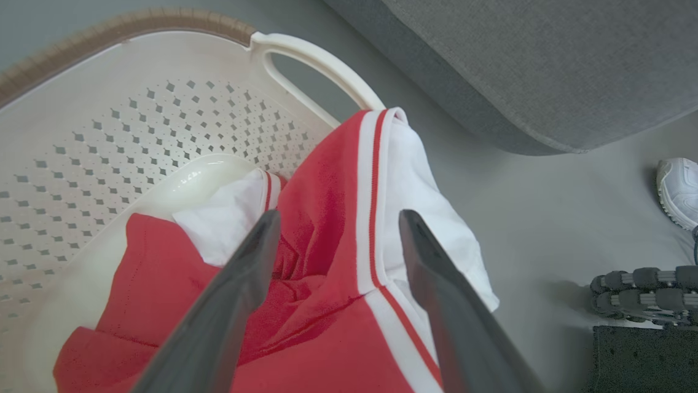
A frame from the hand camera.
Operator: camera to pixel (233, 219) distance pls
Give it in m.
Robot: Somewhere near 0.265m.
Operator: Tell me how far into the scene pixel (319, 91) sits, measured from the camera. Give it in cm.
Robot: 37.8cm.
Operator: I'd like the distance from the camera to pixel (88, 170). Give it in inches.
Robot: Approximately 7.7in.
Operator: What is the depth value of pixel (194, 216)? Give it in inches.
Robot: I'd estimate 10.3in.
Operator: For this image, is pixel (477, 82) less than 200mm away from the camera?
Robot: No
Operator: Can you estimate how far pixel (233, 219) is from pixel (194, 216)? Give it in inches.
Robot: My estimate is 1.4in.
